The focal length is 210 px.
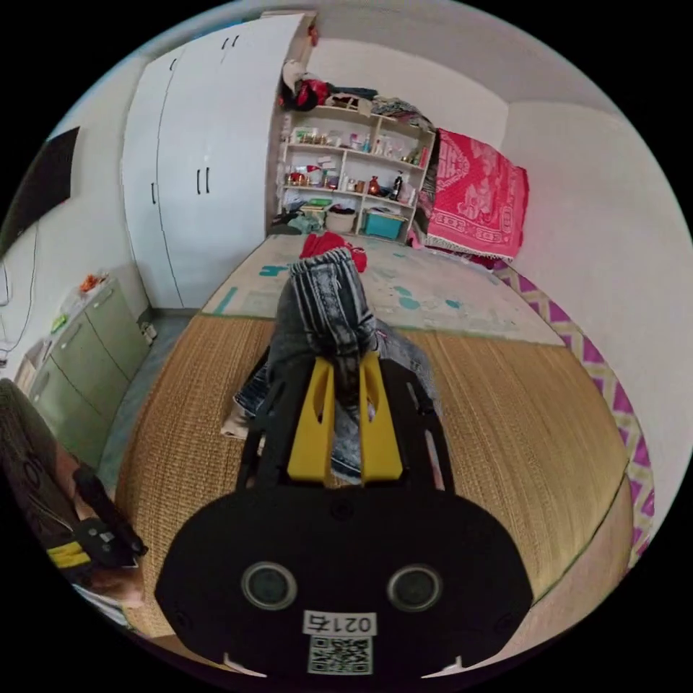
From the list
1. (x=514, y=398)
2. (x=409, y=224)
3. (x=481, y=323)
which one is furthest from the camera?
(x=409, y=224)

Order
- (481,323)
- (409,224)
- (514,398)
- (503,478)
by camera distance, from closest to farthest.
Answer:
(503,478) → (514,398) → (481,323) → (409,224)

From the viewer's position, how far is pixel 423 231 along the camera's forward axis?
2.13 meters

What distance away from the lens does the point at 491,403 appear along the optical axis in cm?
89.2

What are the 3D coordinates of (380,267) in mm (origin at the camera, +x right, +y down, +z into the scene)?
(300, -818, 1773)

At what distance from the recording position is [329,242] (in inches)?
71.88

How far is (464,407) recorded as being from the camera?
2.840ft

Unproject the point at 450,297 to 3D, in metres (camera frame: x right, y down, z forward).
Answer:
(0.856, -0.503, 1.568)

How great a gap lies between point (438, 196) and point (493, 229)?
78.5cm

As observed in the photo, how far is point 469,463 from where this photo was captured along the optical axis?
689 mm

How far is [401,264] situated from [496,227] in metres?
1.43

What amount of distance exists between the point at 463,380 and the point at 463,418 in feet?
0.75

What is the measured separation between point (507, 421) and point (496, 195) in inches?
99.82

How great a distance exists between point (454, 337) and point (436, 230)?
162.2 centimetres

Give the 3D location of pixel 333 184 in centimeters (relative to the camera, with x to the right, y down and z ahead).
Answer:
(-19.3, -225.2, 214.8)

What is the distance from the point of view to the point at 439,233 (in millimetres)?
2042

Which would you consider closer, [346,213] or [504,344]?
[504,344]

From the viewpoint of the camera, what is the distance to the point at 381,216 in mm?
2333

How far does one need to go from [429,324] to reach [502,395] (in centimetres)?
62.5

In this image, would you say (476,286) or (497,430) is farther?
(476,286)

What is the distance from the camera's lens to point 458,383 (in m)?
0.96

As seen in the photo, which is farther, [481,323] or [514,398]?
[481,323]

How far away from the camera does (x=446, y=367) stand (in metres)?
1.02
